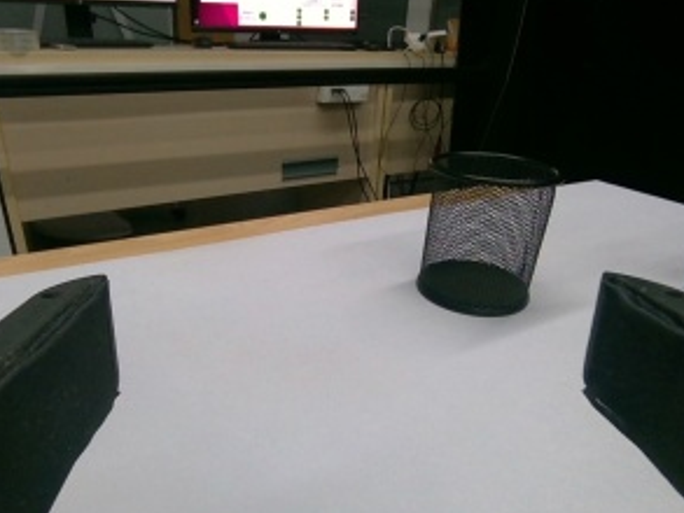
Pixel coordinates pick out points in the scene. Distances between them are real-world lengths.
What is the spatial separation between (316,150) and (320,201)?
40.3 cm

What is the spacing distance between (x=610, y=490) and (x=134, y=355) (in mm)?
252

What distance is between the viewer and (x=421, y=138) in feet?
6.275

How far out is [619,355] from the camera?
8.9 cm

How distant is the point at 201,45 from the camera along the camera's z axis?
165.6 centimetres

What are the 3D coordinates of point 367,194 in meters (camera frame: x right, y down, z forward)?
(0.089, -0.226, 1.876)

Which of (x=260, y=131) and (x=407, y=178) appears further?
(x=407, y=178)

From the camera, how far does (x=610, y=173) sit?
4.960ft

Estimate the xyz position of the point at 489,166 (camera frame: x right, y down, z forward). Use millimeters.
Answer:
(109, -68, 393)

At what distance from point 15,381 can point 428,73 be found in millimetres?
1482

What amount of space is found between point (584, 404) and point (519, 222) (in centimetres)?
11.8

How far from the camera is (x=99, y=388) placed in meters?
0.084

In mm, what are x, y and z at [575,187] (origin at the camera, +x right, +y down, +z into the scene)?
(308, -92, 704)

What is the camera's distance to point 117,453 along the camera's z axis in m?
0.222

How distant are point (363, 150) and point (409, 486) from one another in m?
1.636

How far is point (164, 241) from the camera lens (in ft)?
1.657

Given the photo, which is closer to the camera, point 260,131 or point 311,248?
point 311,248

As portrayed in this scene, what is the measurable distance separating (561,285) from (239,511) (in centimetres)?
31.8

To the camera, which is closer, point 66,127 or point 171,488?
point 171,488

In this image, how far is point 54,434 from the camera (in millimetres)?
69

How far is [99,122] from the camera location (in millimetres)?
1297

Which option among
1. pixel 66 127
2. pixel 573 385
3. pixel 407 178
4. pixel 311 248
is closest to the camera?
pixel 573 385

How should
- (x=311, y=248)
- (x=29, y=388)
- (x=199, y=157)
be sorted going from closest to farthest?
(x=29, y=388) < (x=311, y=248) < (x=199, y=157)
